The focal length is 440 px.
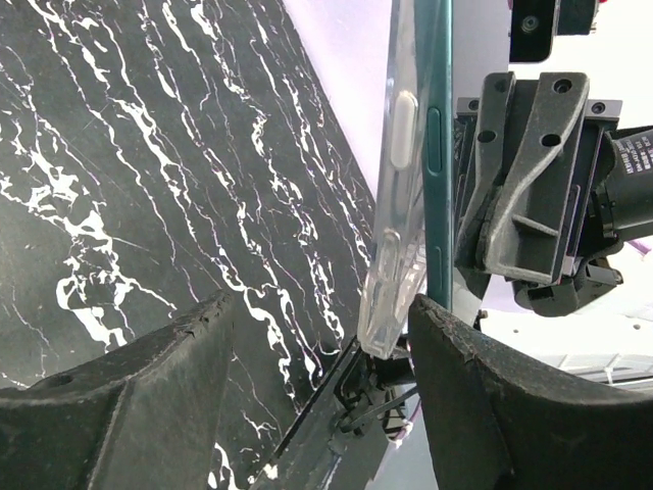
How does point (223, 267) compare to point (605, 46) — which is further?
point (605, 46)

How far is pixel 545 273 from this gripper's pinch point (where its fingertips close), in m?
0.118

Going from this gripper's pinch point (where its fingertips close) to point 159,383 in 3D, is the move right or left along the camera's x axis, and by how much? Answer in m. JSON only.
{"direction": "left", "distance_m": 0.029}

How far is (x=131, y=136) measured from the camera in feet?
1.196

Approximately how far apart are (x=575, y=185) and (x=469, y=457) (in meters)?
0.171

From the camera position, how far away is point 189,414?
0.100m

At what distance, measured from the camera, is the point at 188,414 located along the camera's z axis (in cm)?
9.9

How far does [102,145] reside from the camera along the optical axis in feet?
1.112

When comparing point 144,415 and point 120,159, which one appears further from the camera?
point 120,159

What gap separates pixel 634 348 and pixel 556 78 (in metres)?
0.362

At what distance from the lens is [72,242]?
0.297 m

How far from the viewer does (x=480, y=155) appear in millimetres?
195

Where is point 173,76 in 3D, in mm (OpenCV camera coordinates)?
(-149, -165, 430)

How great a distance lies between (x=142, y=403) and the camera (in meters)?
0.075

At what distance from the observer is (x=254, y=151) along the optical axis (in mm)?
506

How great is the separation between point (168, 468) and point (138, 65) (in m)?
0.396

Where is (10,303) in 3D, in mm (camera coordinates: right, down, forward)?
(-184, 34, 255)

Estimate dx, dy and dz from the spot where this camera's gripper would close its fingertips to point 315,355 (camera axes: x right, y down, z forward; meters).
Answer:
(-0.010, 0.102, 0.334)

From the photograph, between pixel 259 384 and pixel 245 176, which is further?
pixel 245 176

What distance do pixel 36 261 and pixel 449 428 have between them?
27.5cm

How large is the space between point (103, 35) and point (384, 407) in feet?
1.487

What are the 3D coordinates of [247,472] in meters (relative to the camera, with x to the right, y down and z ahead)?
(-0.065, 0.186, 0.359)

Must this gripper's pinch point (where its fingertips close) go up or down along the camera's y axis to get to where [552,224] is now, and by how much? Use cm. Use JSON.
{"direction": "up", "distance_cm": 2.9}

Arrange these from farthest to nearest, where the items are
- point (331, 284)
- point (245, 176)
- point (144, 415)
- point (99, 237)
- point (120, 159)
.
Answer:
point (331, 284)
point (245, 176)
point (120, 159)
point (99, 237)
point (144, 415)

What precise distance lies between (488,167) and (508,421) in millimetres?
140

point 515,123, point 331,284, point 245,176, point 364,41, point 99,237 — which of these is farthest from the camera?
point 364,41

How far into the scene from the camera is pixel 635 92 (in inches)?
23.00
